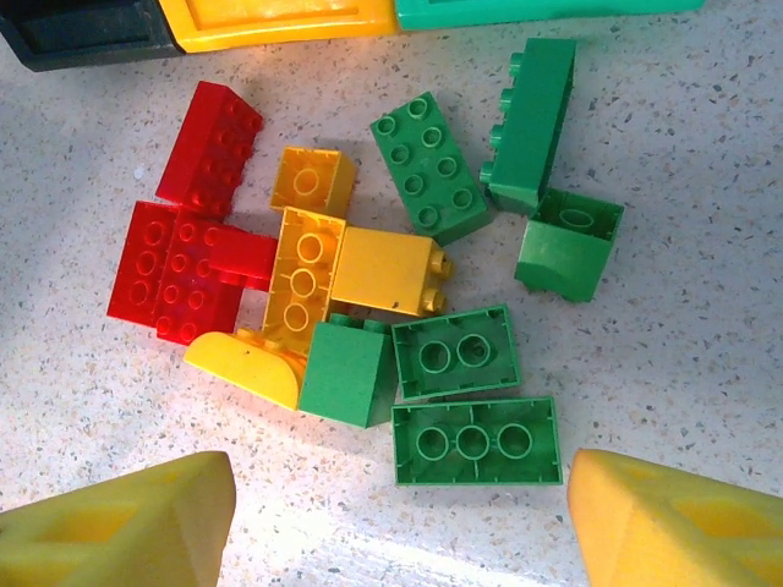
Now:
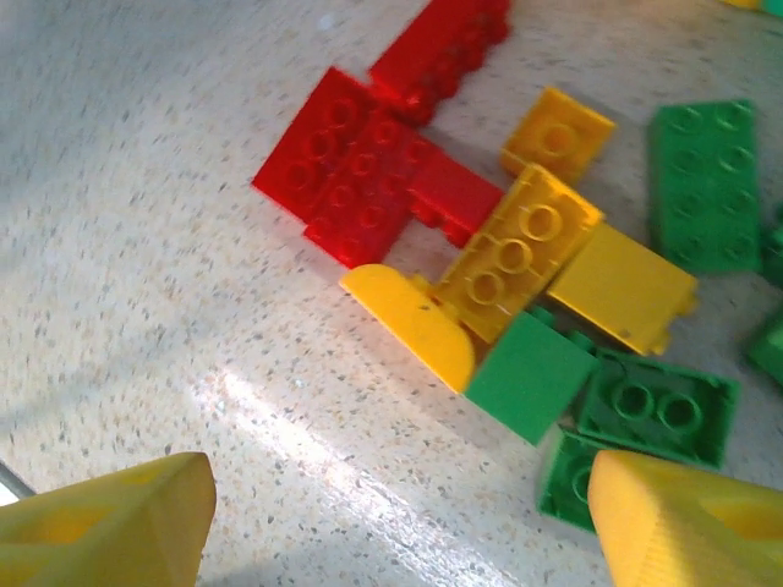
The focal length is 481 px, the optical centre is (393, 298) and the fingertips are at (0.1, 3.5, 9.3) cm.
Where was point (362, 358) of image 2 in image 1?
[244, 418]
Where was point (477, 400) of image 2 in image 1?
[310, 410]
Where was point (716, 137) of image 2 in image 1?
[414, 127]
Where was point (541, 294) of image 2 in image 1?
[330, 302]
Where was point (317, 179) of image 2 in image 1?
[153, 288]
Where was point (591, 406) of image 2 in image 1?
[404, 376]
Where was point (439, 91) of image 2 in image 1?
[225, 184]
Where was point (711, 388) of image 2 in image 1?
[488, 318]
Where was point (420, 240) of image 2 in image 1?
[255, 302]
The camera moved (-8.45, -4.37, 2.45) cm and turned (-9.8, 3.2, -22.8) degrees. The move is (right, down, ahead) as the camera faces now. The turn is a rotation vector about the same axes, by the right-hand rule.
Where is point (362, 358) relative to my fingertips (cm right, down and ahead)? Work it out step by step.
Match in image 1: (244, 418)
Lens distortion: small
Without the rotation = (244, 418) rotated by (9.8, -3.2, 22.8) degrees = (198, 265)
Disparity in x = 198 - 362 = -164 px
Pixels from centre = 198 - 393 = -195 px
Depth = (focal length * move right - pixels from centre * move ahead) / disparity = (481 * (-8.45) - (-195) * 2.45) / (-164) = (-4064.45 - (-477.75)) / (-164) = -3586.7 / (-164) = 21.9 cm
Right of the camera = (x - centre x) * depth / focal length = (362 - 393) * 21.9 / 481 = -1.4 cm
Down from the camera = (y - centre y) * depth / focal length = (358 - 298) * 21.9 / 481 = 2.7 cm
Offset = (right, down, depth) - fingertips = (-1.4, 2.7, 21.9) - (0.1, 3.5, 9.3) = (-1.5, -0.8, 12.6) cm
Between the fingers? no
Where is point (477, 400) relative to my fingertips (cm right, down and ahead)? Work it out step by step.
Match in image 1: (310, 410)
Lens distortion: small
Without the rotation = (310, 410) rotated by (9.8, -3.2, 22.8) degrees = (264, 283)
Disparity in x = 264 - 477 = -213 px
Pixels from centre = 264 - 393 = -129 px
Depth = (focal length * move right - pixels from centre * move ahead) / disparity = (481 * (-8.45) - (-129) * 2.45) / (-213) = (-4064.45 - (-316.05)) / (-213) = -3748.4 / (-213) = 17.6 cm
Right of the camera = (x - centre x) * depth / focal length = (477 - 393) * 17.6 / 481 = 3.1 cm
Down from the camera = (y - centre y) * depth / focal length = (400 - 298) * 17.6 / 481 = 3.7 cm
Offset = (right, down, depth) - fingertips = (3.1, 3.7, 17.6) - (0.1, 3.5, 9.3) = (3.0, 0.2, 8.3) cm
Between the fingers? no
